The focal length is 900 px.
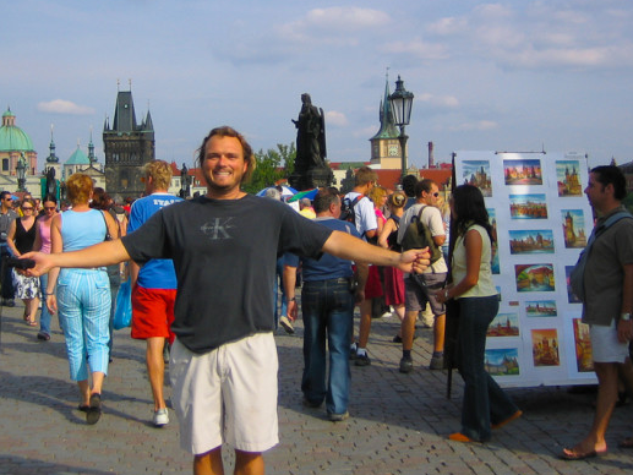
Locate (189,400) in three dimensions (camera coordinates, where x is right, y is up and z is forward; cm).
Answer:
(-56, -72, 395)

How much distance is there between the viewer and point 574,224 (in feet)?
24.1

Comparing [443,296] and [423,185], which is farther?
[423,185]

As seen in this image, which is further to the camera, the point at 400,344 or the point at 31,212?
the point at 31,212

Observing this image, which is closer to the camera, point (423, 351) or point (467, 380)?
point (467, 380)

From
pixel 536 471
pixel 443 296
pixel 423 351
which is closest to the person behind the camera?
pixel 536 471

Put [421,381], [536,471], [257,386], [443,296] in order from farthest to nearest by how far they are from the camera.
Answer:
[421,381]
[443,296]
[536,471]
[257,386]

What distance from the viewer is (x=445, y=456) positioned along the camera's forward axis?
583 centimetres

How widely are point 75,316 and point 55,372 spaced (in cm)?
239

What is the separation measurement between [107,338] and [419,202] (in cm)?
355

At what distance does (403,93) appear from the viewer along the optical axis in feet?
53.3

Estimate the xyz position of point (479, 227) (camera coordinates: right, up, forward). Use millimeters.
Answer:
(1143, 73, 6304)

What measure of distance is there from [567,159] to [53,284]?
14.6ft

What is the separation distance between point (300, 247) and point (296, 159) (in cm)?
2030

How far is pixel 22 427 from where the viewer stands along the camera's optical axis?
6744mm

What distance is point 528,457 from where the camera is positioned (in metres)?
5.77

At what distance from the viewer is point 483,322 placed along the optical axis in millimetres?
6244

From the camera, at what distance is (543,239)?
7268 mm

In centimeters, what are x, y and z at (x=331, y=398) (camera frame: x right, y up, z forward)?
(11, -123, 685)

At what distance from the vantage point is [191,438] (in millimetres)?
3934

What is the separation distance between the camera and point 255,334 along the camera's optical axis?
3931 millimetres

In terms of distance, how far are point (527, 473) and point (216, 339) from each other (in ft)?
8.15

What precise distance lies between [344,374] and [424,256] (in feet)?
10.4
